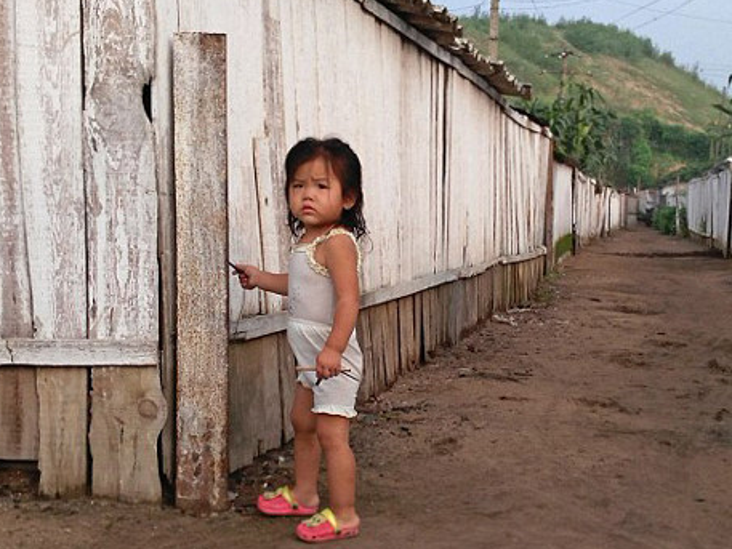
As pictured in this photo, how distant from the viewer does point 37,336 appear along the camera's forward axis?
3.78 metres

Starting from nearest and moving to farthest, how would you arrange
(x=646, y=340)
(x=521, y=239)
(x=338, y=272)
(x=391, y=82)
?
(x=338, y=272), (x=391, y=82), (x=646, y=340), (x=521, y=239)

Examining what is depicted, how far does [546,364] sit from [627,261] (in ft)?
49.5

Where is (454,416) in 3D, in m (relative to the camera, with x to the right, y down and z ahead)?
(0.52, 0.83, 5.79)

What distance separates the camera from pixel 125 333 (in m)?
3.76

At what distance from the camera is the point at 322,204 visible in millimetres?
3540

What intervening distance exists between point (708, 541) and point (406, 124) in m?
4.26

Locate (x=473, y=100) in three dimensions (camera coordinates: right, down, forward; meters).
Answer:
(1.07, -1.74, 9.72)

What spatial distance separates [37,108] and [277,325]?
159cm

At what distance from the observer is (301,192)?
355 centimetres

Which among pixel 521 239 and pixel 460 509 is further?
pixel 521 239

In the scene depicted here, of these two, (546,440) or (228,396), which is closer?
(228,396)

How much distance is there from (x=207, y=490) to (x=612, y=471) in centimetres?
195

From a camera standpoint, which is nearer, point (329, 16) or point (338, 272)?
point (338, 272)

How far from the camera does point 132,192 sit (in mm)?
3717

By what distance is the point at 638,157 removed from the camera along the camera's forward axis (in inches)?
2727

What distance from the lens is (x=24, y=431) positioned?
151 inches

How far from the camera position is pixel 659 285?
50.1 feet

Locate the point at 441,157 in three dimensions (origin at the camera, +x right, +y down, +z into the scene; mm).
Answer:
(636, -991, 8277)

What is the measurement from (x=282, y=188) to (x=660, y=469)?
226 centimetres

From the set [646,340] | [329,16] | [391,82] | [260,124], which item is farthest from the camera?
[646,340]

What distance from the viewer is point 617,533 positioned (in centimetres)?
369

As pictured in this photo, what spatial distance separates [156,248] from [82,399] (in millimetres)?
655
